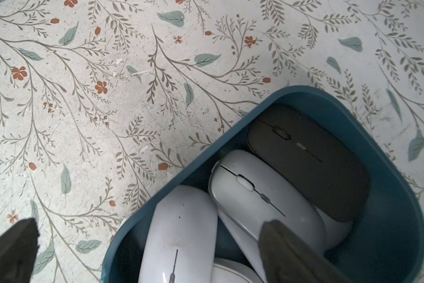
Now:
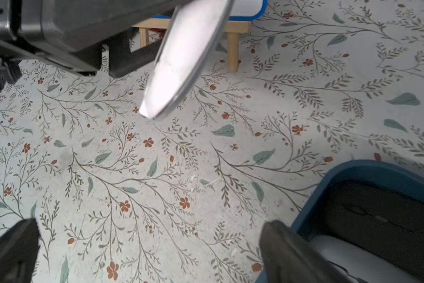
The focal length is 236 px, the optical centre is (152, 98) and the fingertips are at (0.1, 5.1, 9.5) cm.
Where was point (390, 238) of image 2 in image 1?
[301, 164]
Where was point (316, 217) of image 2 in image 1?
[241, 133]
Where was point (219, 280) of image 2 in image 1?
[120, 172]
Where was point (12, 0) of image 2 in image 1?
out of view
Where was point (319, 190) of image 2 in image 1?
[258, 110]
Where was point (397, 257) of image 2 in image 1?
[299, 180]
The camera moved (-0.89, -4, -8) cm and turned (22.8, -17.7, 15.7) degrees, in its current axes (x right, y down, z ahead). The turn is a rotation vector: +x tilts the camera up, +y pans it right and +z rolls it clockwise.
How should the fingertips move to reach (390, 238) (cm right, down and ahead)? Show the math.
Match in image 1: (301, 164)
Lens distortion: small
Without the rotation = (301, 164) rotated by (-22.8, 17.7, -15.7) degrees = (532, 246)
Shift in x = 532 − 390 = 142 px
Pixels from centre = 532 − 152 = 380 px
Depth = (focal length × move right − pixels from centre × move ahead) / shift = (236 × (-0.89) − 380 × (-8)) / 142 = (-210.04 − (-3040)) / 142 = 2829.96 / 142 = 19.9 cm
Right of the camera ≈ 20.2 cm
Down from the camera ≈ 11.0 cm
From the fingertips = (right, down, depth) − fingertips = (20.2, 11.0, 19.9) − (0.1, 5.1, 9.5) = (20.1, 5.9, 10.4) cm
Between the fingers? no
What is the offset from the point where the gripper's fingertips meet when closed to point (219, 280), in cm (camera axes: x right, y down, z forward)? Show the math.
Match in image 1: (120, 172)
Lens distortion: small, but non-square pixels can throw off triangulation
Depth by eye ≈ 26.8 cm
Right of the camera ≈ 7.7 cm
Down from the camera ≈ 19.3 cm
From the fingertips = (right, down, depth) − fingertips = (7.7, 19.3, 26.8) − (0.1, 5.1, 9.5) = (7.6, 14.2, 17.3) cm
Between the fingers? no
